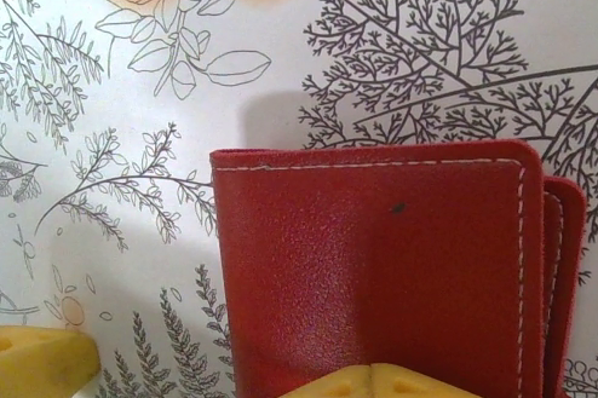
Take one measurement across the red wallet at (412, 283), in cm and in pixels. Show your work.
Physical size ~ 7.5 cm
Endpoints: (225, 290), (561, 278)
Size in the image = sqrt((561 - 225)**2 + (290 - 278)**2) = 336 px
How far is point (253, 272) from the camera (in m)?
0.11
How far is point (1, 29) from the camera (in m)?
0.16
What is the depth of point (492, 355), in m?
0.09
